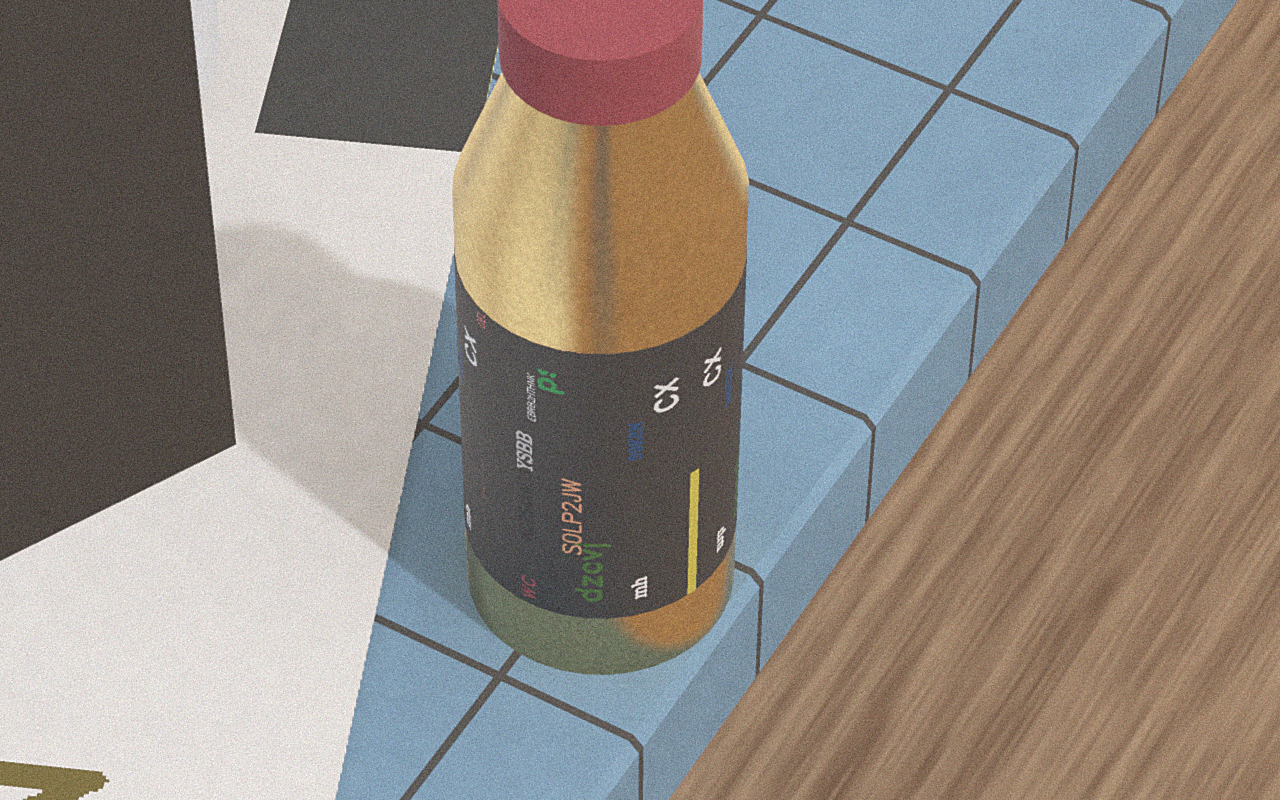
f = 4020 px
Which is closest to the camera between pixel column 960, row 761 and pixel column 742, row 268?
pixel column 742, row 268

Where along the depth axis is pixel column 303, row 168, counting from the camera (centimetres)? Roughly is fine. Leave out the unit.
74

how much farther is pixel column 117, row 513 compared to pixel column 662, row 3
(in centimetres) Roughly is fine. Leave out the unit.
11

